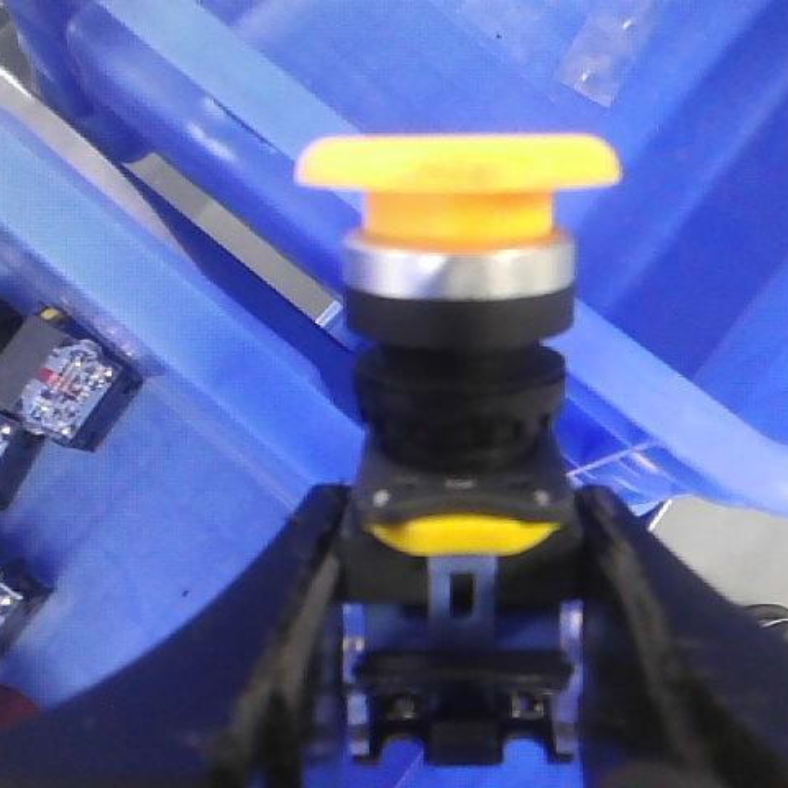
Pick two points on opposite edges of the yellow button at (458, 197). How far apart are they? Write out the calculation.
Actual size ≈ 1.3 cm
Endpoints: (458, 135), (458, 250)
Size in the image = 250 - 135 = 115 px
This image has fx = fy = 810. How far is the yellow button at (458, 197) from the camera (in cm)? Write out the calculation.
Depth = focal length * actual size / size in the image = 810 * 1.3 / 115 = 9.2 cm
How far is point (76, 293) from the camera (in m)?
0.171
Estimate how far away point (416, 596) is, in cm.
10.7
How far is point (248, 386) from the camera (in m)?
0.165
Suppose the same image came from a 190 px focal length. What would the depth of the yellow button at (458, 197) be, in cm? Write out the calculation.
Depth = focal length * actual size / size in the image = 190 * 1.3 / 115 = 2.1 cm
